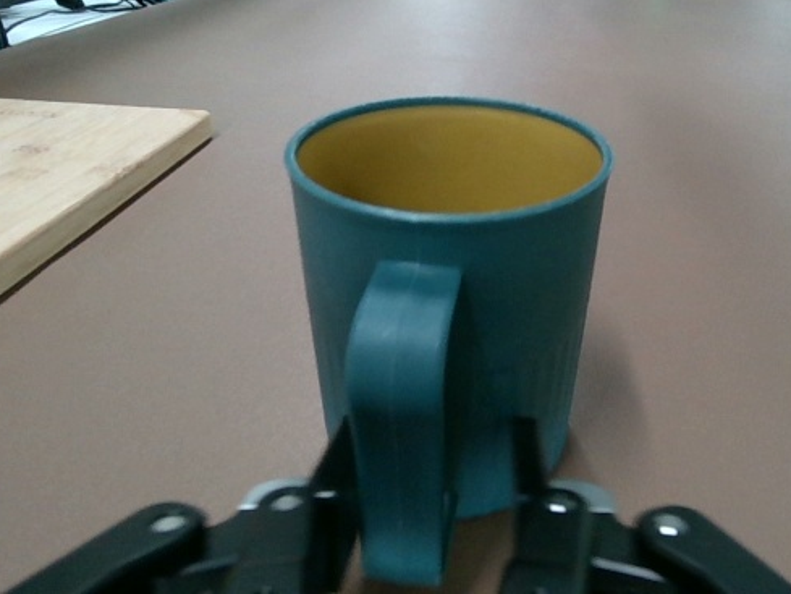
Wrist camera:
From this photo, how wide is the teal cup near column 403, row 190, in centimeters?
It's about 6.3 centimeters across.

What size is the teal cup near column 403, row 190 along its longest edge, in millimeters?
Estimated 109 millimeters.

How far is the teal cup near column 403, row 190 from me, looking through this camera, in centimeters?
It's 17.3 centimeters away.

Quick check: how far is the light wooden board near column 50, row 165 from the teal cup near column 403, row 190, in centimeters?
About 25.6 centimeters, straight-line.

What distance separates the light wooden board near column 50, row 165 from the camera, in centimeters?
Maybe 32.6 centimeters.

